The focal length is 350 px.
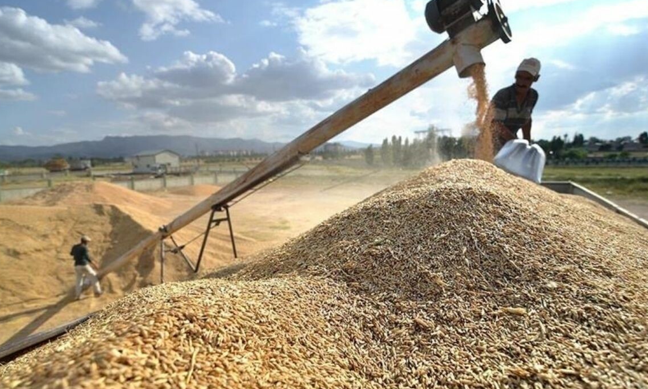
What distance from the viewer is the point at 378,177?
86.5 feet

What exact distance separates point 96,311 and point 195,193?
22.8 m

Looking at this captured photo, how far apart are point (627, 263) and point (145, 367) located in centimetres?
306

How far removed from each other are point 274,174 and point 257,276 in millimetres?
2415

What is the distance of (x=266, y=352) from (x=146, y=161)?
56.8 metres

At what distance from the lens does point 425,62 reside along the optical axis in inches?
149

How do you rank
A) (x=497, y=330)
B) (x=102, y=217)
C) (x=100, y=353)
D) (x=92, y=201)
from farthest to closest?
(x=92, y=201) → (x=102, y=217) → (x=497, y=330) → (x=100, y=353)

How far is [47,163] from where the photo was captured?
46.5m

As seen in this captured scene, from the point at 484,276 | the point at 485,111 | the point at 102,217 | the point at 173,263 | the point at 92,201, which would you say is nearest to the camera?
the point at 484,276

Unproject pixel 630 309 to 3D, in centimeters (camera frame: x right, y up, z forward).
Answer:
(165, -62, 189)

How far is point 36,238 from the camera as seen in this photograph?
9321mm

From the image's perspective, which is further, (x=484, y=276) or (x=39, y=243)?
(x=39, y=243)

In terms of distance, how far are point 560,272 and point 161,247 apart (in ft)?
21.0

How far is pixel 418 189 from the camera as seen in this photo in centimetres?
338

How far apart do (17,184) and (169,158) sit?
36860 mm

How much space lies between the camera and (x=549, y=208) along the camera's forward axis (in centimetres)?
328

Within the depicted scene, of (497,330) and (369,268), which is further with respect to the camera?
(369,268)

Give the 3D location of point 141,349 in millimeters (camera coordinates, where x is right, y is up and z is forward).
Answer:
(-715, -608, 1377)

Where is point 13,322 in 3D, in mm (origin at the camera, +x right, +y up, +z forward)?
(-6033, -2483, 6814)

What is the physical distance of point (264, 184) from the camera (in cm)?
542

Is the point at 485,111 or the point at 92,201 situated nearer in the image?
the point at 485,111

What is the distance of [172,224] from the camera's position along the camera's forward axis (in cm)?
603

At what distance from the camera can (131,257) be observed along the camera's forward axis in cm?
664
